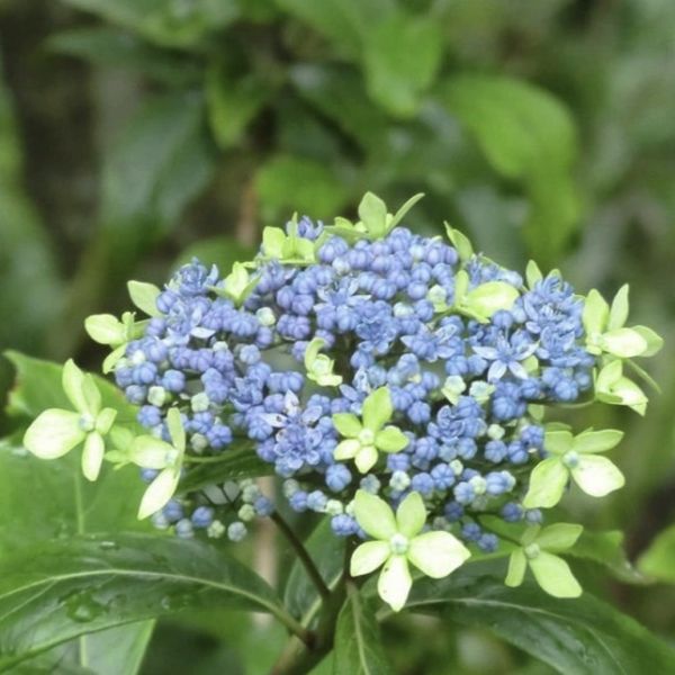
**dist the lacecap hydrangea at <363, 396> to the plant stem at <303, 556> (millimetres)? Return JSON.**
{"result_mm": 62}

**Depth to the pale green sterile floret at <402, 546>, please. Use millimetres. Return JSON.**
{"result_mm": 416}

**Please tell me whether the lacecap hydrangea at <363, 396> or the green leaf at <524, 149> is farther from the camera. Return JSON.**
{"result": "green leaf"}

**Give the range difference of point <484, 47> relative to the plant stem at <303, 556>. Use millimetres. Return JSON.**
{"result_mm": 613}

